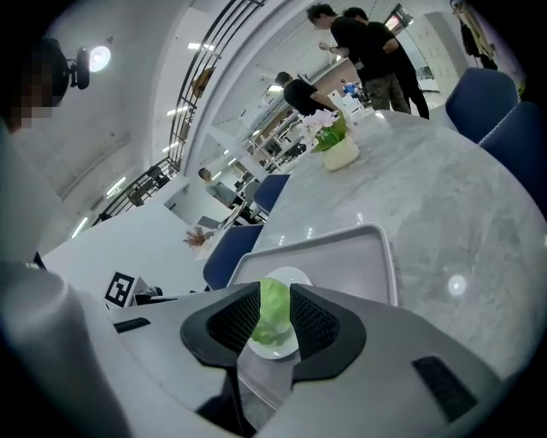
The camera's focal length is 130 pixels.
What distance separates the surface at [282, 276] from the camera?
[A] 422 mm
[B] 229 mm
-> [B]
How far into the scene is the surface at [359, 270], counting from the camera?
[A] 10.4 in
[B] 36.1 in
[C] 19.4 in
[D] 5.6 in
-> [D]
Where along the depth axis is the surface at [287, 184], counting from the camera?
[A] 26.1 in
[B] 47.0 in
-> [A]
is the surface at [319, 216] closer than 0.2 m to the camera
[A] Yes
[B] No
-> [B]
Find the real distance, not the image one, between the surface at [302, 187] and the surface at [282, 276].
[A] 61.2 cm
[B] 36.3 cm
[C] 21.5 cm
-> [B]
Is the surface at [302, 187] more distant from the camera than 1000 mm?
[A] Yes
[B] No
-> [B]
